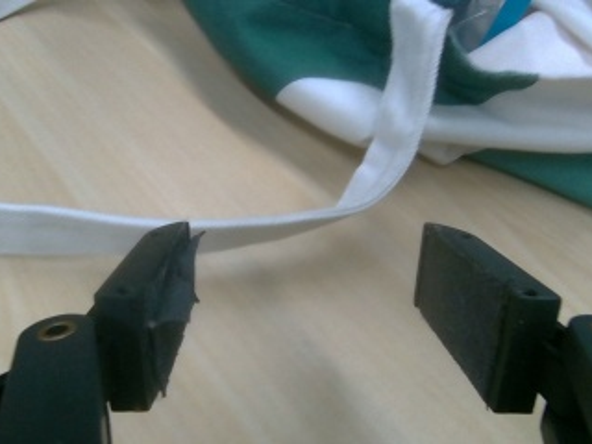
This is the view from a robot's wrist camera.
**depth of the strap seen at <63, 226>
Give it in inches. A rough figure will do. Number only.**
6

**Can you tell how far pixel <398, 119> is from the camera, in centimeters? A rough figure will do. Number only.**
15

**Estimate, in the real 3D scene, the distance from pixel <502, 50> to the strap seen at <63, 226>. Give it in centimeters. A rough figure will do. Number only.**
21

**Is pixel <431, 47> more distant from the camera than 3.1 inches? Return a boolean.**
True

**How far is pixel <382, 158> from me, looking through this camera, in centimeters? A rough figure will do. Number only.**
15

